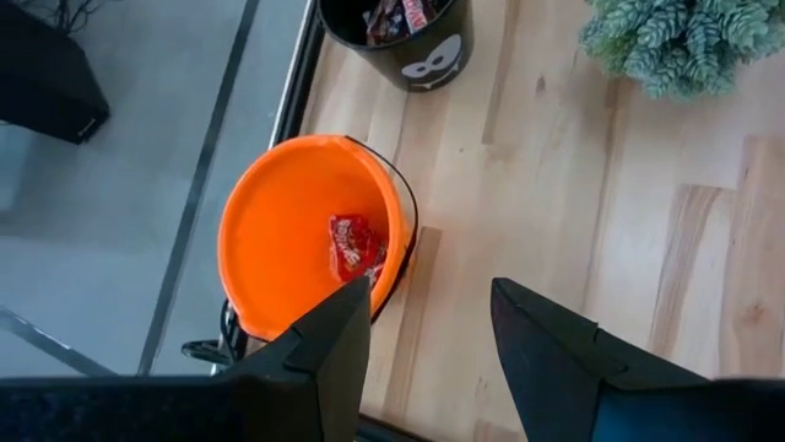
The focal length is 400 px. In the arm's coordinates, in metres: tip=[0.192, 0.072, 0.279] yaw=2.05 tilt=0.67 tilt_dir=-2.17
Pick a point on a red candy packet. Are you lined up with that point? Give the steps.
Red candy packet: at (358, 246)
Going straight down, the gripper lands at: (516, 310)
Error right in the image ≈ -0.148 m
Error up in the image ≈ 0.064 m
Image right, in the arm's axes = (cos(yaw), sin(yaw)) = (cos(2.05), sin(2.05)) = (-0.461, 0.887)
Image up, in the arm's axes = (-sin(yaw), cos(yaw)) = (-0.887, -0.461)
Move = error right * image right + error up * image up = -0.148 * (-0.461, 0.887) + 0.064 * (-0.887, -0.461) = (0.011, -0.161) m
Target = tip + move = (0.192, 0.072) + (0.011, -0.161) = (0.203, -0.089) m
Length of the move = sqrt(0.011^2 + (-0.161)^2) = 0.161 m
Lined up (within 0.02 m)? 0.161 >= 0.02, so no
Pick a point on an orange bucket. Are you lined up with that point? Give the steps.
Orange bucket: at (320, 178)
Going straight down, the gripper lands at: (516, 310)
Error right in the image ≈ -0.160 m
Error up in the image ≈ 0.119 m
Image right, in the arm's axes = (cos(yaw), sin(yaw)) = (cos(2.05), sin(2.05)) = (-0.461, 0.887)
Image up, in the arm's axes = (-sin(yaw), cos(yaw)) = (-0.887, -0.461)
Move = error right * image right + error up * image up = -0.160 * (-0.461, 0.887) + 0.119 * (-0.887, -0.461) = (-0.032, -0.197) m
Target = tip + move = (0.192, 0.072) + (-0.032, -0.197) = (0.160, -0.125) m
Length of the move = sqrt((-0.032)^2 + (-0.197)^2) = 0.200 m
Lined up (within 0.02 m)? 0.200 >= 0.02, so no
